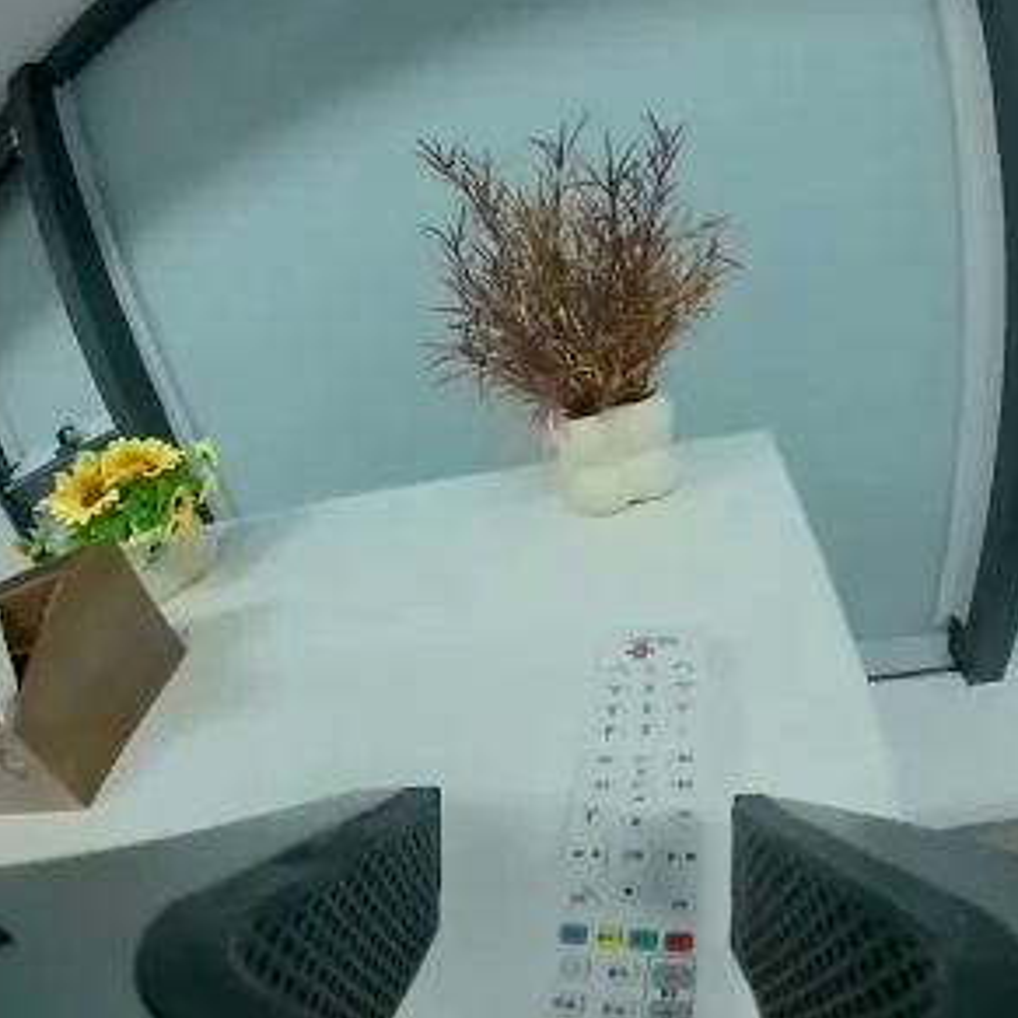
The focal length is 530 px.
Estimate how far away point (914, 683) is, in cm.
93.8
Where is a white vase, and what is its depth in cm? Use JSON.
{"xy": [620, 456], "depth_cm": 37.9}
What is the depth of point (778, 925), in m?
0.073
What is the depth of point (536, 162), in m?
0.670
